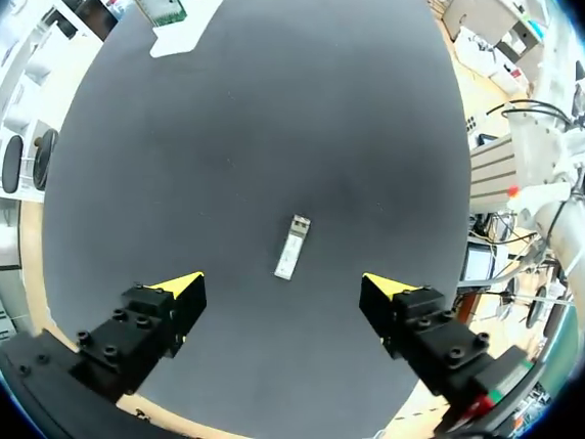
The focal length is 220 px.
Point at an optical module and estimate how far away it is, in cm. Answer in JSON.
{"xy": [294, 247], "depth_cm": 18.1}
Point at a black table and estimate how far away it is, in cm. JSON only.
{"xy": [252, 101], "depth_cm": 20.9}
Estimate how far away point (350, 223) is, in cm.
18.8
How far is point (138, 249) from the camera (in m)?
0.195
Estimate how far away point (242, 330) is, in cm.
17.9
